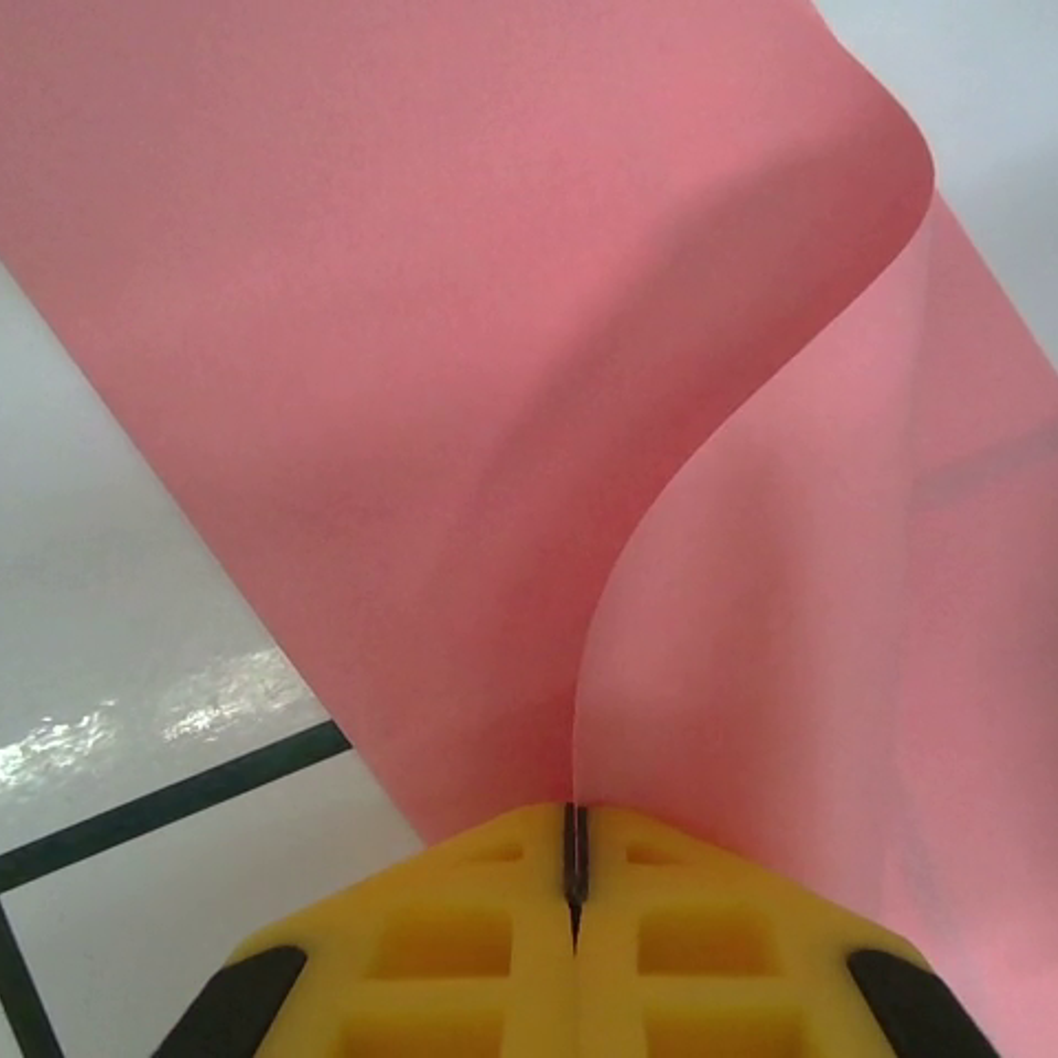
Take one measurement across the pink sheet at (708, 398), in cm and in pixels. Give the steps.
Actual span ≈ 9.6 cm
Endpoints: (314, 685), (952, 221)
Apparent span = √((952 - 314)² + (685 - 221)²) = 789 px
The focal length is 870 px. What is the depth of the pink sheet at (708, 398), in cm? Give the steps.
Distance from the camera = focal length × actual span / apparent span = 870 × 9.6 / 789 = 10.6 cm
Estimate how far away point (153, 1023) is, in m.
0.097
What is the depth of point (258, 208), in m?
0.100
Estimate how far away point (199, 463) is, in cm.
9.9
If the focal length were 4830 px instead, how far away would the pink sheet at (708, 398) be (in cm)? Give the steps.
Distance from the camera = focal length × actual span / apparent span = 4830 × 9.6 / 789 = 58.8 cm
